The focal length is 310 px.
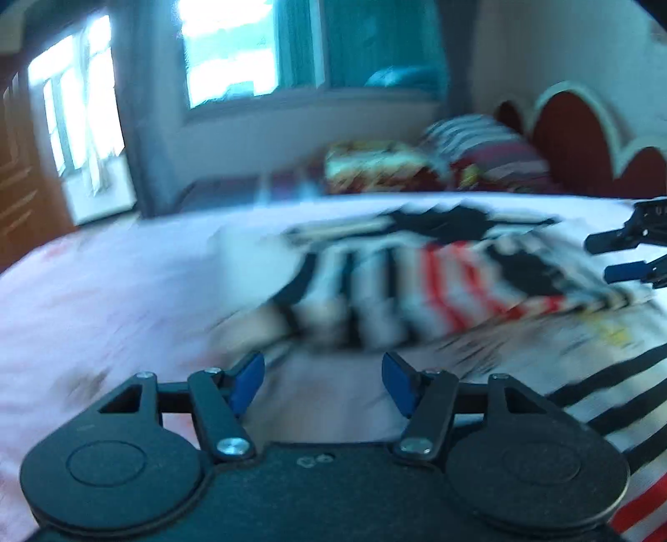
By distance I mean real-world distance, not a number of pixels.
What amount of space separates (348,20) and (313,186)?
1.185m

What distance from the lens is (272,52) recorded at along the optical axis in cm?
147.4

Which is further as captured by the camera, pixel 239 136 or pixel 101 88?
pixel 101 88

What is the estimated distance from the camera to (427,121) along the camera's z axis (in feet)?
5.566

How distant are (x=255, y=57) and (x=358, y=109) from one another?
0.713m

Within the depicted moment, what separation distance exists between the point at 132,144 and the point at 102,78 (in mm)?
2015

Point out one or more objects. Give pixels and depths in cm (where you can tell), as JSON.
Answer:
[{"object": "bed", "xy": [104, 292], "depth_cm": 24.4}, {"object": "striped garment", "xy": [416, 284]}]

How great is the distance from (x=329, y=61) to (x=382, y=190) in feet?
3.294

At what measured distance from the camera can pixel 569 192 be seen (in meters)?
1.200

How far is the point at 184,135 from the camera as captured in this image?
1.495m

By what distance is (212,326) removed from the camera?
0.685ft

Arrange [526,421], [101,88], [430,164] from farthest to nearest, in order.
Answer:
1. [101,88]
2. [430,164]
3. [526,421]

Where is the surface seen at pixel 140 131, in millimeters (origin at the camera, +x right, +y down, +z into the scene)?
(-991, -807, 1284)

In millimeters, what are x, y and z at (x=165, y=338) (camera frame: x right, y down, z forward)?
(-116, 38, 198)

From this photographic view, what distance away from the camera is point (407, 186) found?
1.211 metres

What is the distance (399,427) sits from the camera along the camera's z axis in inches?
5.70

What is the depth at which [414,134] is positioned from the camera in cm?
172.3
